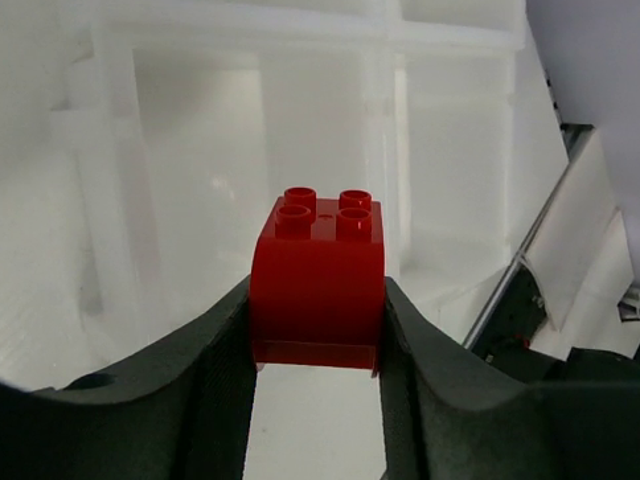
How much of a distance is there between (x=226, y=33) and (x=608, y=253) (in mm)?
608

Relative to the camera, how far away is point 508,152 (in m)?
0.31

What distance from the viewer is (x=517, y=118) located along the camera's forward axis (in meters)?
0.46

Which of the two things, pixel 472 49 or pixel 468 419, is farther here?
pixel 472 49

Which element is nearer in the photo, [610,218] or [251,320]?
[251,320]

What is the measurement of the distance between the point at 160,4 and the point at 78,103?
0.250 ft

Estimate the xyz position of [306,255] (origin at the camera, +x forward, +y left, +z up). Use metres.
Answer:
(0.123, 0.003, -0.004)

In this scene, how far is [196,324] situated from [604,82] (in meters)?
0.53

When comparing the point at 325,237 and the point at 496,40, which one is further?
the point at 496,40

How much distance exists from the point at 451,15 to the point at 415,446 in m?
0.30

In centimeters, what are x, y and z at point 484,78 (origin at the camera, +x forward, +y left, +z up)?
(30.4, -9.9, 9.7)

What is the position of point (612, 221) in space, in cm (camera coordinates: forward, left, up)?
(62.5, -36.4, 2.3)

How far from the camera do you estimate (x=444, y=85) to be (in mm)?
325

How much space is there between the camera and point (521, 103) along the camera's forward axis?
461 millimetres

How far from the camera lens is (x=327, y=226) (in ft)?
0.45

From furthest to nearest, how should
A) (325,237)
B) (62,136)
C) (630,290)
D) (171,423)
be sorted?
(630,290) → (62,136) → (325,237) → (171,423)

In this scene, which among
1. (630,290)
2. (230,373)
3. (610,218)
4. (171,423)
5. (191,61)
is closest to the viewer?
(171,423)

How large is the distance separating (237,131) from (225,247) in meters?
0.06

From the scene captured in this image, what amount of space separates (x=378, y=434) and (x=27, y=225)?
288 millimetres

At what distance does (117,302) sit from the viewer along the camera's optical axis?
209mm

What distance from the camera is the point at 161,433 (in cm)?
6.6

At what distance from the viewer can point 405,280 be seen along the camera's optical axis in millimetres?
364

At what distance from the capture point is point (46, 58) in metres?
0.21
